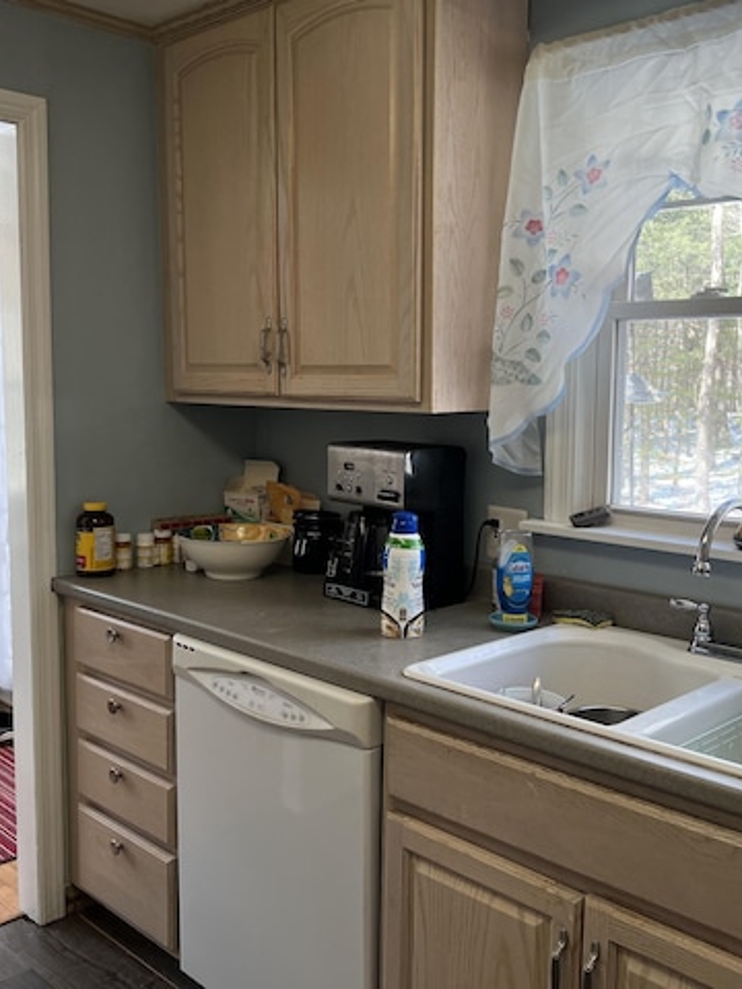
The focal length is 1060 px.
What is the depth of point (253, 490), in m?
2.951
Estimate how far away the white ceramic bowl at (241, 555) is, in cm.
263.3
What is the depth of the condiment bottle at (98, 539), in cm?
261.9
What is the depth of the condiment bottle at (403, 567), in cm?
206.1
